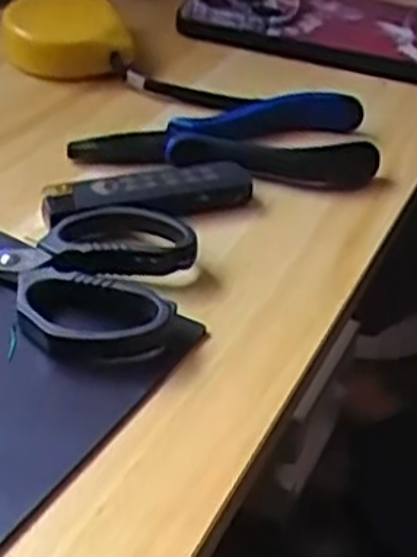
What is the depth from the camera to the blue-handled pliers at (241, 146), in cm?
36.7
